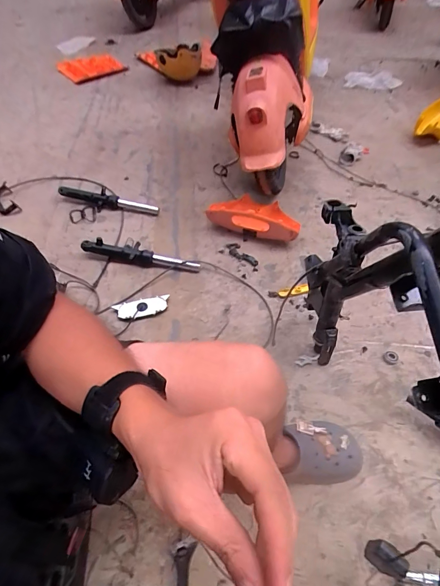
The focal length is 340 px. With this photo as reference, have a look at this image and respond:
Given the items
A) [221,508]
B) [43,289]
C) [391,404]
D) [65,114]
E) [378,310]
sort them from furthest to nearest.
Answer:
[65,114] → [378,310] → [391,404] → [43,289] → [221,508]

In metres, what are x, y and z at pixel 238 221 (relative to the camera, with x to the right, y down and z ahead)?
(0.060, -0.228, 1.080)

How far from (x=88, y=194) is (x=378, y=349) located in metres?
1.015

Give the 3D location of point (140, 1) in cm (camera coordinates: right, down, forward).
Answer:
(-43.6, -160.6, 187.6)

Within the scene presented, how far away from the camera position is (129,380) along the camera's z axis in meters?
0.286

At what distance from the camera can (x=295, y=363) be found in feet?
2.725

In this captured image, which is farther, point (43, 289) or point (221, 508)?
point (43, 289)

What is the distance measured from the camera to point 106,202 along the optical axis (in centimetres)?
115.0

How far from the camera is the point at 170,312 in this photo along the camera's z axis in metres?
0.908

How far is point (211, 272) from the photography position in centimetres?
101.1

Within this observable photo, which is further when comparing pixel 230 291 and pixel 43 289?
pixel 230 291

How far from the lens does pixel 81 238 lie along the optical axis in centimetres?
106.6

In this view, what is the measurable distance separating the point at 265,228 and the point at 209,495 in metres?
0.932

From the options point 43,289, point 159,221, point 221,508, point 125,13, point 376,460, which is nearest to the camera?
point 221,508

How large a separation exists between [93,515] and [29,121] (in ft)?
4.815

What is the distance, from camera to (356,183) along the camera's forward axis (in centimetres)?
142.1

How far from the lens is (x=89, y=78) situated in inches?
69.04

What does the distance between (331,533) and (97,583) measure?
0.421 meters

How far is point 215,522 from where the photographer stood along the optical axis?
0.190 metres

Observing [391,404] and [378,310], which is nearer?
[391,404]

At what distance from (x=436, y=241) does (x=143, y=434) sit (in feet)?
1.252

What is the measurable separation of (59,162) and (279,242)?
2.943 feet

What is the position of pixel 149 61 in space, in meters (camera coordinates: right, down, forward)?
(-0.369, -1.216, 1.792)
